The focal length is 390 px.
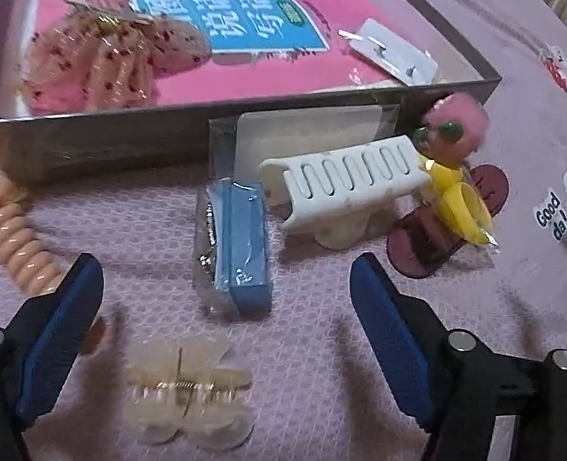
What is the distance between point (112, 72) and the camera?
0.15 metres

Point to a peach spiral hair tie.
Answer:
[14, 234]

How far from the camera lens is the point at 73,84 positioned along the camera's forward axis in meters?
0.14

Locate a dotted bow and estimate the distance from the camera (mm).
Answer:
(103, 55), 147 mm

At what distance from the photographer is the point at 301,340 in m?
0.15

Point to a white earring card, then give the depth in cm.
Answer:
[396, 59], 25.2 cm

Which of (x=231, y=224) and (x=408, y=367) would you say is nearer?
(x=408, y=367)

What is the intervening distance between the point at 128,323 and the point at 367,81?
0.20 m

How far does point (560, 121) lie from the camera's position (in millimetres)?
325

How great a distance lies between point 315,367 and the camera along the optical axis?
0.483ft

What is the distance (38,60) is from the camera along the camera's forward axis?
140 millimetres

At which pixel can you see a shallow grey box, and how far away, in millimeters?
(123, 145), 139 millimeters

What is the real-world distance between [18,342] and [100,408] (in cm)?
6.0

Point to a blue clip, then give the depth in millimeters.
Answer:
(241,247), 134 millimeters

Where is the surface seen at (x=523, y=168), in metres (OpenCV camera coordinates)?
(0.183, -0.037, 0.255)

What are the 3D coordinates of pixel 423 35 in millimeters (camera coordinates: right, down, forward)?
(122, -153, 282)

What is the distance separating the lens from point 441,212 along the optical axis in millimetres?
178

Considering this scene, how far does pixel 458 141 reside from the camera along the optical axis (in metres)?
0.20

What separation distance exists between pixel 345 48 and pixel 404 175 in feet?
0.45

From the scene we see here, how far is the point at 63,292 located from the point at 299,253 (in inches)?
4.06

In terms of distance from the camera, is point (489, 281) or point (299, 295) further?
point (489, 281)

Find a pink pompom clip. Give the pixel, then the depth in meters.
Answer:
(455, 132), 0.195 meters

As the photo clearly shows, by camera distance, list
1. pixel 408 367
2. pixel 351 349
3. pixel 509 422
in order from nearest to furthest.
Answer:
pixel 408 367 < pixel 351 349 < pixel 509 422
